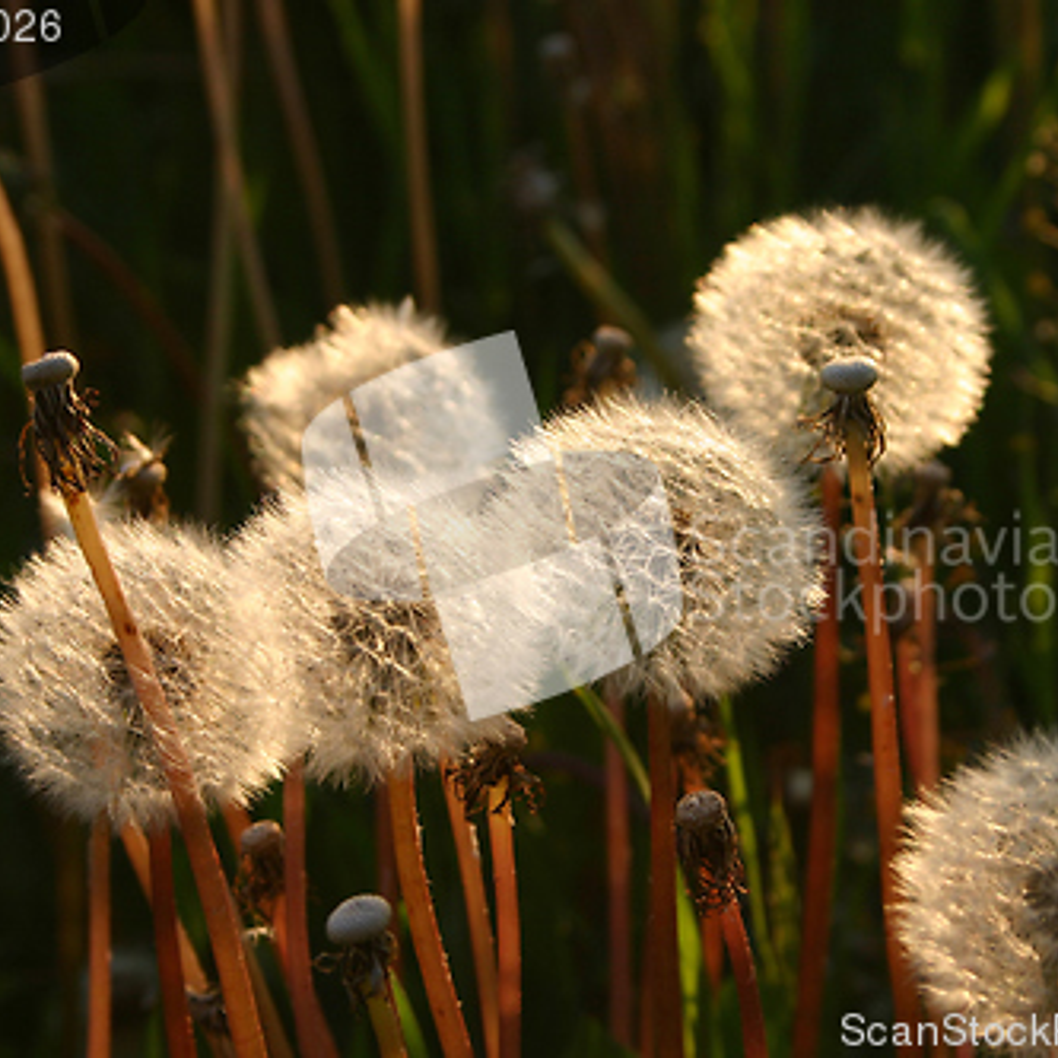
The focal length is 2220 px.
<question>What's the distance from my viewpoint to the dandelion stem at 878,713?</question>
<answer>Approx. 28.3 centimetres.</answer>
